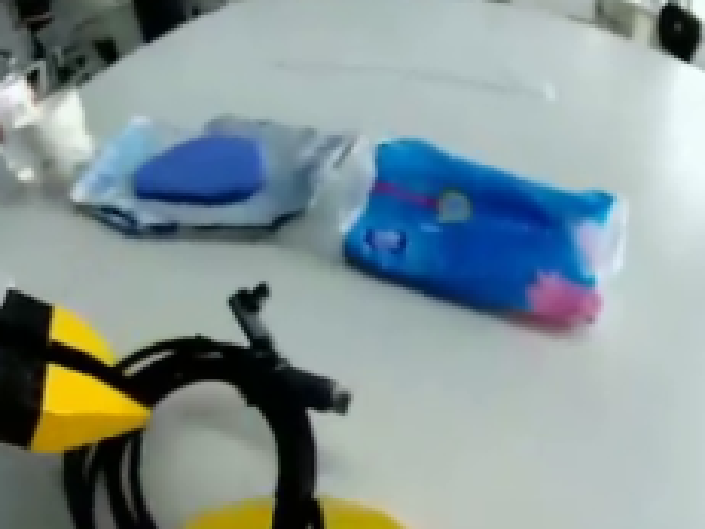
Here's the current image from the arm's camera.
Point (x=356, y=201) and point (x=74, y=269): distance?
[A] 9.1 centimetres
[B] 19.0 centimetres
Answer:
[B] 19.0 centimetres
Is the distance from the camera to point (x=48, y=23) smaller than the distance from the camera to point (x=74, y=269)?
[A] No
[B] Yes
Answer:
[A] No
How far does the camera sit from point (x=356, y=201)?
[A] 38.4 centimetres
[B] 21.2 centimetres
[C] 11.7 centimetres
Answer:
[B] 21.2 centimetres
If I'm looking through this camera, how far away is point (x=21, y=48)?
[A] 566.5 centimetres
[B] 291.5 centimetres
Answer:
[B] 291.5 centimetres
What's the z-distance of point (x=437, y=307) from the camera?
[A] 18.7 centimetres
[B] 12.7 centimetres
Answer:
[A] 18.7 centimetres
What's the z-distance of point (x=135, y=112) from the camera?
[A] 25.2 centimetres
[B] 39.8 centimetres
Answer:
[B] 39.8 centimetres
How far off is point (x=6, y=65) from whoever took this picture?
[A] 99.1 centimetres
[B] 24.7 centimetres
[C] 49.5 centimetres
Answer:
[B] 24.7 centimetres
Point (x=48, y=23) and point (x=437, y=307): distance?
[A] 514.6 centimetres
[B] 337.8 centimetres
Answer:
[A] 514.6 centimetres
